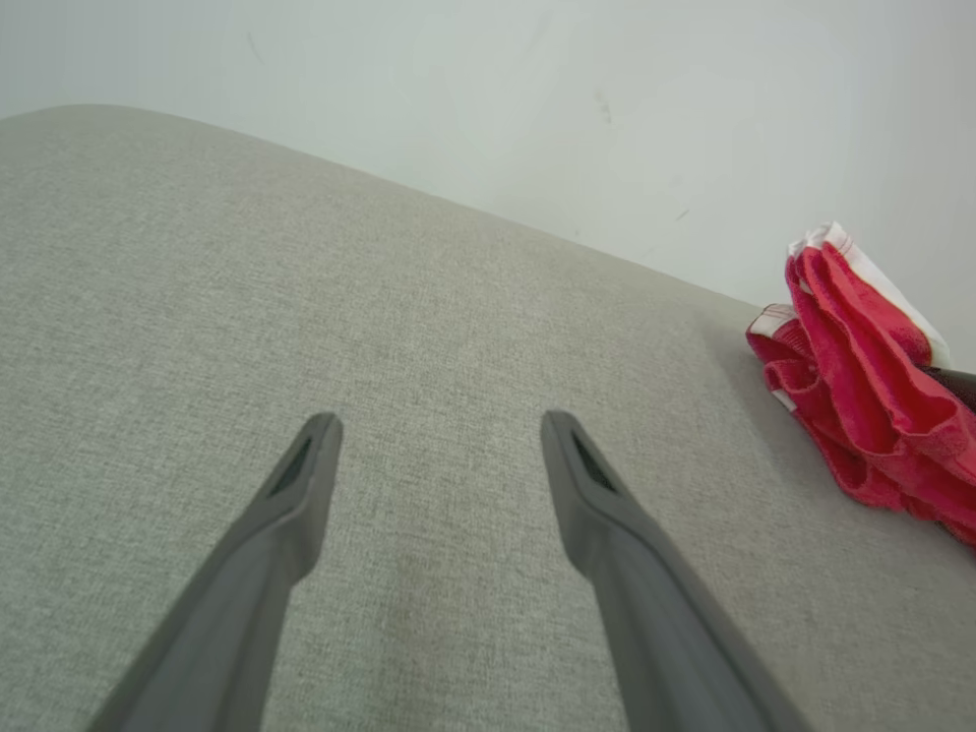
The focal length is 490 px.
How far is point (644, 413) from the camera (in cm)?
23.2
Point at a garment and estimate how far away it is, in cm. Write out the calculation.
Pixel: (919, 455)
Opposite edges: (837, 480), (953, 396)
Apparent size = √((953 − 837)² + (480 − 396)²) = 143 px
Real size ≈ 6.3 cm
Distance = focal length × real size / apparent size = 490 × 6.3 / 143 = 21.6 cm
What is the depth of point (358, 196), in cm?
33.6
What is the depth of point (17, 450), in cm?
14.7
